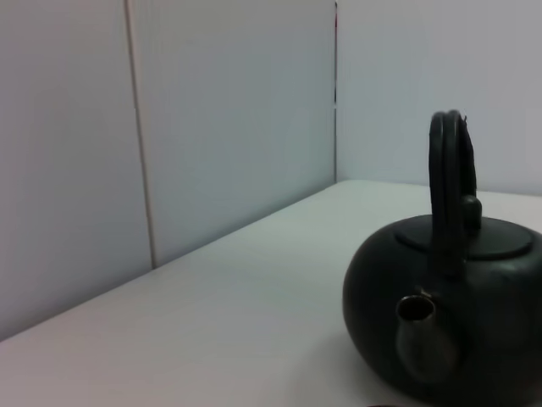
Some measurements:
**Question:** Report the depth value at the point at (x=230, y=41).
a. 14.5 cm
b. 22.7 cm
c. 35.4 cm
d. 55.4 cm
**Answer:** d.

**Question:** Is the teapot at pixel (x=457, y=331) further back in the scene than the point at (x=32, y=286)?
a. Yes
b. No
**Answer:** b.

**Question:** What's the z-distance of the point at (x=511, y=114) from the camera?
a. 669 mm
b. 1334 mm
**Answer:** a.

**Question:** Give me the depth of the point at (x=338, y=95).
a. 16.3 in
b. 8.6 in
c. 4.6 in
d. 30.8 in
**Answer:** d.

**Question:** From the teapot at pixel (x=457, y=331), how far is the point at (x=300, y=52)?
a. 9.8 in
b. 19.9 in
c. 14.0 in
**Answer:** b.

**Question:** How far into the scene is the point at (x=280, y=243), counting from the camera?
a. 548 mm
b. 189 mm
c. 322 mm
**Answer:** a.

